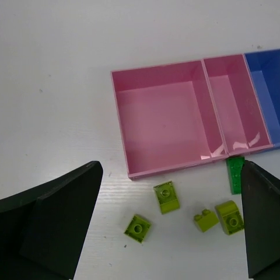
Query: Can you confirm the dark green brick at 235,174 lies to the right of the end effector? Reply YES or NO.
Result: YES
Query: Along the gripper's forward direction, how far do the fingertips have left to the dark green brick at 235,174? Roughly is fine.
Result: approx. 13 centimeters
